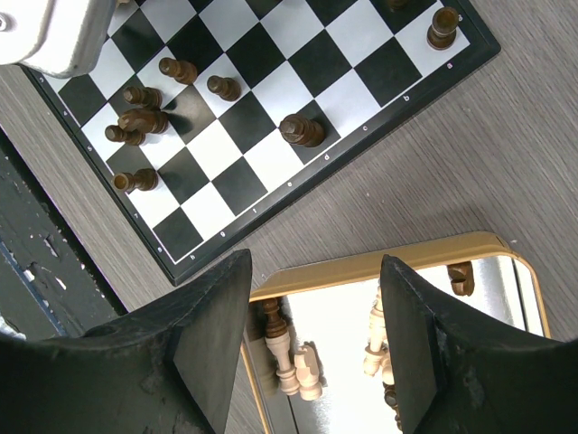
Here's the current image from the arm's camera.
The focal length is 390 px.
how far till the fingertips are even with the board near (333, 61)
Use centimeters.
About 15.8 cm along the axis.

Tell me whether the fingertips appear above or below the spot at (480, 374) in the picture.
The fingertips appear above the spot at (480, 374) in the picture.

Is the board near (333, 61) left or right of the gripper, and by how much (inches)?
0.4 in right.

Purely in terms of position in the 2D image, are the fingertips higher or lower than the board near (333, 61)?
The fingertips are lower in the 2D image.

